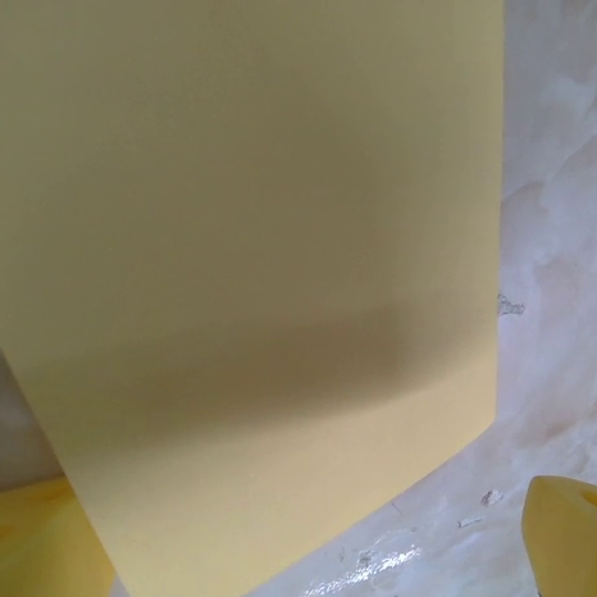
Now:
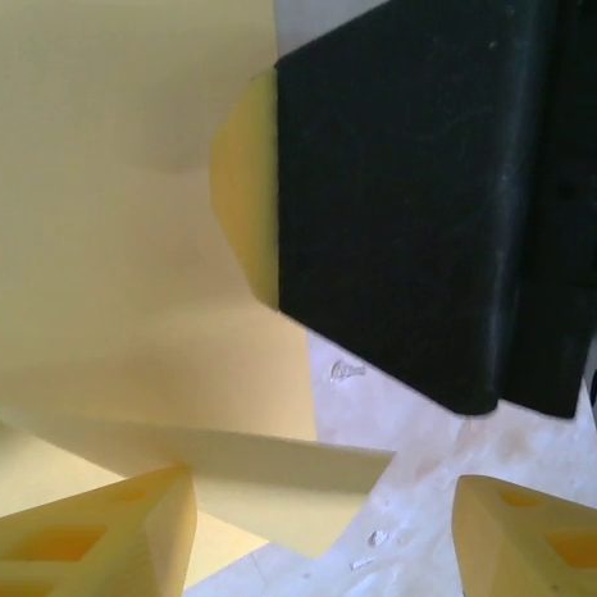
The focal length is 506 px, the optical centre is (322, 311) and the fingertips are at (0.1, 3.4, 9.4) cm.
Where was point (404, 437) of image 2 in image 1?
[544, 391]
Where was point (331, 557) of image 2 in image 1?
[443, 513]
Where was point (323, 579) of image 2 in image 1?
[430, 534]
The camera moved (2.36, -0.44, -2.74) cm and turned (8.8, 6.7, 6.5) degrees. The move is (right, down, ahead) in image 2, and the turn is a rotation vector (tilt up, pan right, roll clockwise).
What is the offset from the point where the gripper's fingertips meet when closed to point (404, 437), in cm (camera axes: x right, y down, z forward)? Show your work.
Same point in image 1: (544, 391)
Lens distortion: small
Corrected for the turn = (544, 391) rotated by (-8.8, -6.7, -6.5) degrees = (494, 445)
Parallax in x = 494 - 404 = 90 px
Pixels from centre = 494 - 322 = 172 px
Depth = (focal length * move right - pixels from centre * move ahead) / parallax = (506 * 2.36 - 172 * (-2.74)) / 90 = (1194.16 - (-471.28)) / 90 = 1665.44 / 90 = 18.5 cm
Right of the camera = (x - centre x) * depth / focal length = (404 - 322) * 18.5 / 506 = 3.0 cm
Down from the camera = (y - centre y) * depth / focal length = (437 - 311) * 18.5 / 506 = 4.6 cm
From the fingertips = (right, down, depth) - fingertips = (3.0, 4.6, 18.5) - (0.1, 3.4, 9.4) = (2.9, 1.2, 9.1) cm
Is that point where the fingertips would close? no
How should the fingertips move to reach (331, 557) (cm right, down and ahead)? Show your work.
Same point in image 1: (443, 513)
Lens distortion: small
Corrected for the turn = (443, 513) rotated by (-8.8, -6.7, -6.5) degrees = (416, 590)
Parallax in x = 416 - 331 = 85 px
Pixels from centre = 416 - 322 = 94 px
Depth = (focal length * move right - pixels from centre * move ahead) / parallax = (506 * 2.36 - 94 * (-2.74)) / 85 = (1194.16 - (-257.56)) / 85 = 1451.72 / 85 = 17.1 cm
Right of the camera = (x - centre x) * depth / focal length = (331 - 322) * 17.1 / 506 = 0.3 cm
Down from the camera = (y - centre y) * depth / focal length = (557 - 311) * 17.1 / 506 = 8.3 cm
From the fingertips = (right, down, depth) - fingertips = (0.3, 8.3, 17.1) - (0.1, 3.4, 9.4) = (0.2, 4.9, 7.7) cm
Is that point where the fingertips would close? no
